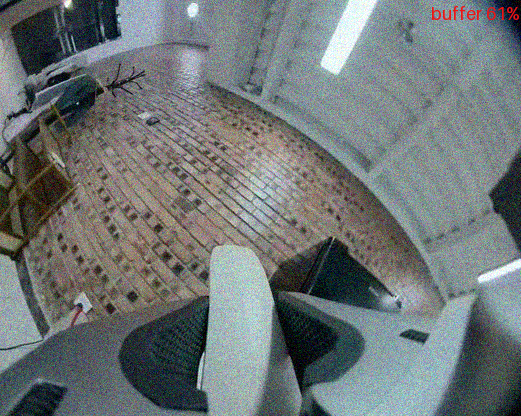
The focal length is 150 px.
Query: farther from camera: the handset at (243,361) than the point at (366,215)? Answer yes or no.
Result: no
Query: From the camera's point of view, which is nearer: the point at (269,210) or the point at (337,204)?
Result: the point at (269,210)
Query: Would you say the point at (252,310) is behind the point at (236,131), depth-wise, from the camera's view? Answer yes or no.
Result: no
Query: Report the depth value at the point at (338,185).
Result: 1.228 m
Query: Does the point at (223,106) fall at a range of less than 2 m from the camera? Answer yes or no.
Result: yes
